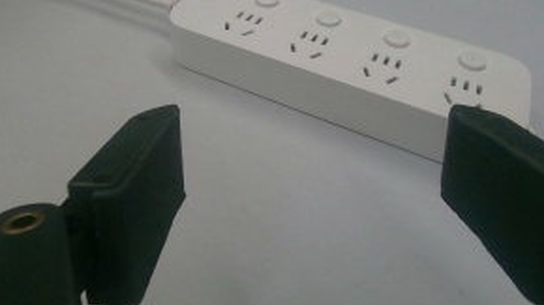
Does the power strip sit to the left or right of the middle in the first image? right
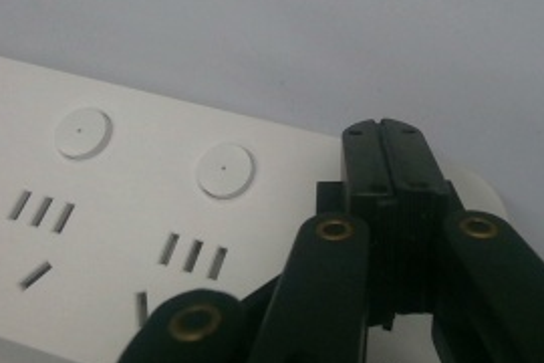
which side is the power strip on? left
